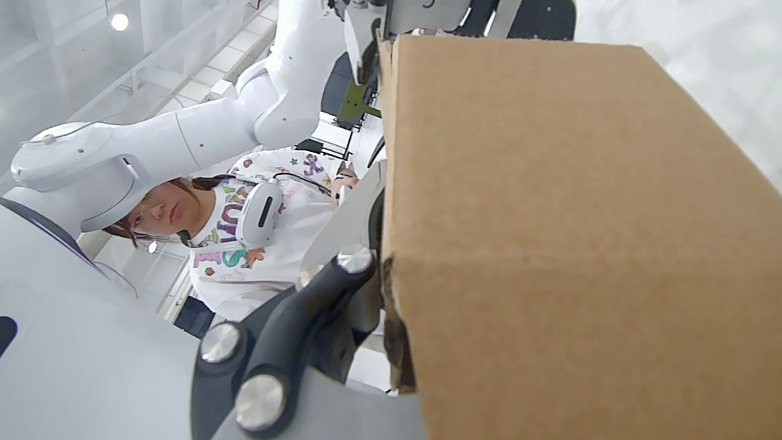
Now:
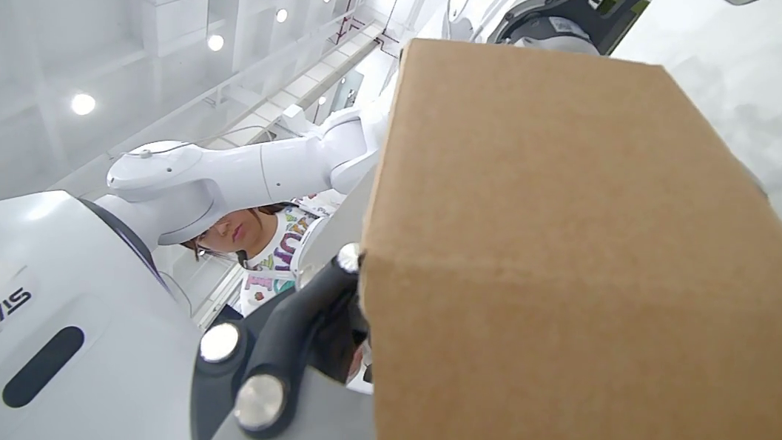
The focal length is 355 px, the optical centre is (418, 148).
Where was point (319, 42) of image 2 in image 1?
[238, 8]
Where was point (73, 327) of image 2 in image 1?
[3, 317]
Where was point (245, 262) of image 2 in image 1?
[189, 241]
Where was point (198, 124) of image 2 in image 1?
[117, 115]
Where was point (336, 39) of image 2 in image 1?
[256, 3]
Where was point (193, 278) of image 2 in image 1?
[148, 276]
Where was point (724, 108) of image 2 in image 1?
[600, 12]
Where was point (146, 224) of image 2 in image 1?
[64, 211]
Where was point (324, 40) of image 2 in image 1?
[243, 5]
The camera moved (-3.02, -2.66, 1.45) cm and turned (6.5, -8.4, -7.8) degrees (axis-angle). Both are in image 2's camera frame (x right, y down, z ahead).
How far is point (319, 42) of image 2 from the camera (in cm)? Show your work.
Same point in image 1: (238, 8)
Lens distortion: small
With the camera's turn undone = (238, 8) rotated by (-6.5, 8.4, 7.8) degrees = (320, 42)
Disparity in x = 320 - 319 = 1 px, too small to triangulate
Depth by eye ≈ 569.4 cm
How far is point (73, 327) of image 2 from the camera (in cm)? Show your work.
Same point in image 1: (3, 317)
Lens distortion: too large to triangulate
Depth by eye ≈ 27.9 cm
